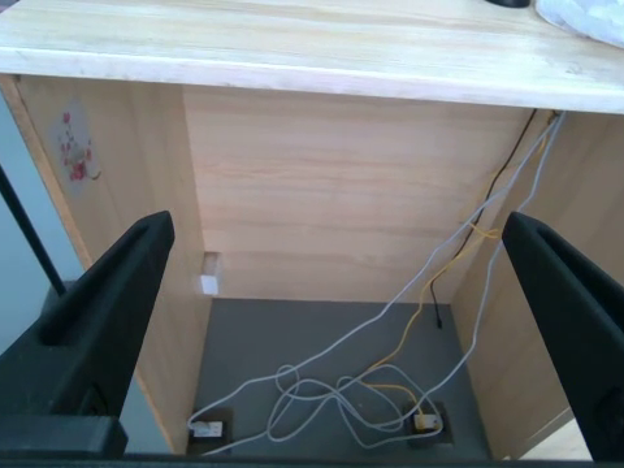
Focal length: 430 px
How far from the camera would you say the point at (460, 147) is? A rough figure will do. Answer in a sentence.
Answer: I'd say 0.95 m.
How far from the camera would you say the point at (466, 440) is? A rough figure will do. Answer in a sentence.
Answer: I'd say 1.07 m.
How far from the camera would you say the point at (534, 445) is? A rough figure will do. Answer in a sentence.
Answer: I'd say 0.90 m.
How far from the camera would you say the point at (460, 165) is? A rough figure will do. Answer in a sentence.
Answer: I'd say 0.98 m.
How far from the camera would you say the point at (347, 443) is? A rough figure will do. Answer in a sentence.
Answer: I'd say 1.05 m.
How far from the camera would you say the point at (220, 208) is? A rough figure will do. Answer in a sentence.
Answer: I'd say 1.05 m.
If I'm looking through this camera, how far away is the point at (423, 375)? A rough figure will do. Tell me briefly.
Answer: Close to 1.17 m.
